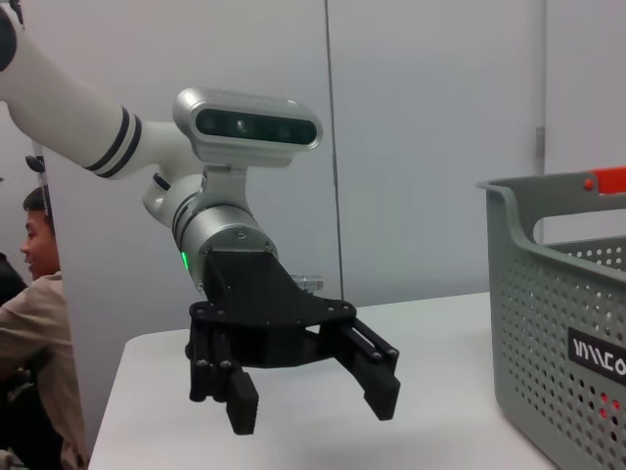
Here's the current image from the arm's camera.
how far behind the spot at pixel (495,309), depth-wise, is the spot at pixel (67,426)? 775 mm more distance.
Tell me how far into the scene the spot at pixel (106,237) sits, measured from the camera. I'd say 825 mm.
Let me know the depth of the spot at pixel (408,315). About 758 mm from the camera.
